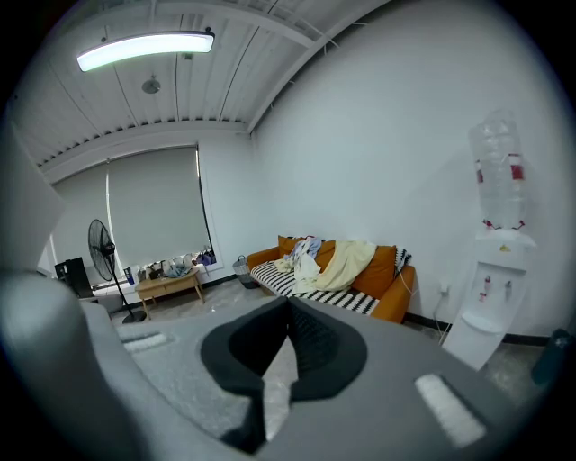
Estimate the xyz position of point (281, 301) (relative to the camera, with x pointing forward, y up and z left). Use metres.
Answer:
(0.099, -0.054, 0.007)

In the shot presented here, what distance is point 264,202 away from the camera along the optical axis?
2433 mm

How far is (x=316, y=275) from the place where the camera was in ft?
3.798

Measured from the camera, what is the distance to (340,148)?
106.2 centimetres

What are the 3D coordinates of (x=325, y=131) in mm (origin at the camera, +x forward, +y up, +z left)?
(1132, 986, -348)

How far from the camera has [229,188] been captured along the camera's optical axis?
2.199 metres

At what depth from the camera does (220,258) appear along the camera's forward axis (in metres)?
2.146

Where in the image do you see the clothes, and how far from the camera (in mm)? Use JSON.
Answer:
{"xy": [310, 254], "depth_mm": 1287}

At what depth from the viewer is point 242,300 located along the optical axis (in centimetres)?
161.4

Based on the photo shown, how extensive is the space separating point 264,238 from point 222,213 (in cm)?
88.5

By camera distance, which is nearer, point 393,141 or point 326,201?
point 393,141

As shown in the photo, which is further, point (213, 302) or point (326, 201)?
point (213, 302)

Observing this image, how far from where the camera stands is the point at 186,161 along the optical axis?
6.155 feet

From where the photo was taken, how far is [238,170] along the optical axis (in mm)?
2261

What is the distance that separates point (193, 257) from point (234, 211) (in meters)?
1.086

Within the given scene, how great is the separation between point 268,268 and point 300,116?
1881 mm

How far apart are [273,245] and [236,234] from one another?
696mm

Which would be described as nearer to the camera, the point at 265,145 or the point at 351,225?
the point at 351,225
